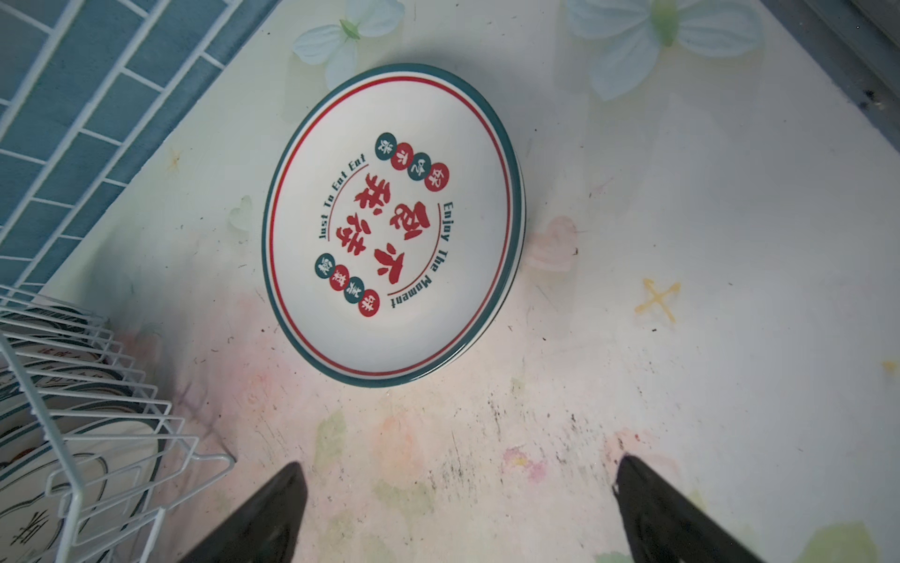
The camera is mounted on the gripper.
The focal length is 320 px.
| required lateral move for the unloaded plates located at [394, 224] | left |
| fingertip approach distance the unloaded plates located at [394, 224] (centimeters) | 17 |
